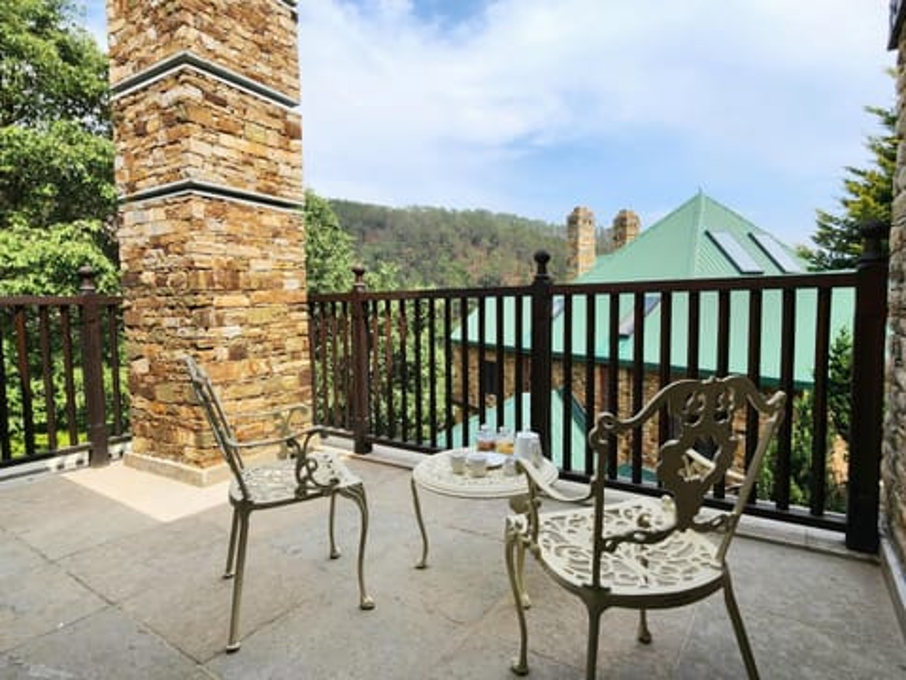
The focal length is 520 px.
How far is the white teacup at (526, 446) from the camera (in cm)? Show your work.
Opposite edges: (535, 432), (536, 467)
True span ≈ 13.2 cm
Span in the image = √((536 − 535)² + (467 − 432)²) = 35 px
Distance = focal length × true span ÷ span in the image = 520 × 13.2 ÷ 35 = 196.1 cm
